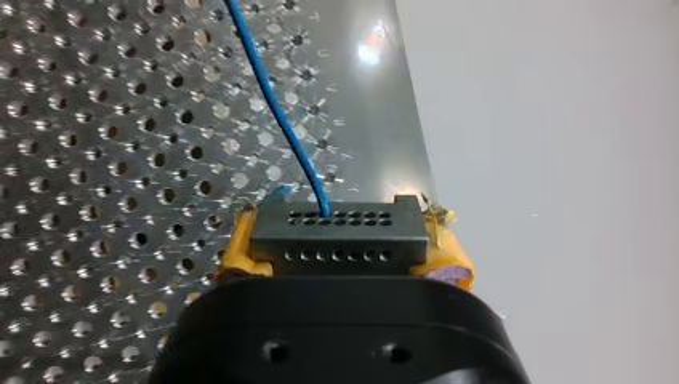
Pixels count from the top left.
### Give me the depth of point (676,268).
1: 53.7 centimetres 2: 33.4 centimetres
2

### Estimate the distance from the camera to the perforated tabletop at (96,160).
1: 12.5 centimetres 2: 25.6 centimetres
2

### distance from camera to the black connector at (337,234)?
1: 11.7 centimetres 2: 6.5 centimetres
1

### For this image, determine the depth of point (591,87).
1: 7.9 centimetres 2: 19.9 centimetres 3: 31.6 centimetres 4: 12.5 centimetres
3

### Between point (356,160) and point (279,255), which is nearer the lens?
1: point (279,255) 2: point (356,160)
1

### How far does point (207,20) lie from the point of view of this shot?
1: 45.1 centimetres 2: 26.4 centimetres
2

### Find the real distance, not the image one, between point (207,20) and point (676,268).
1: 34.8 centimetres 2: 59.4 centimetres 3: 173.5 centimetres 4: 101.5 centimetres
1

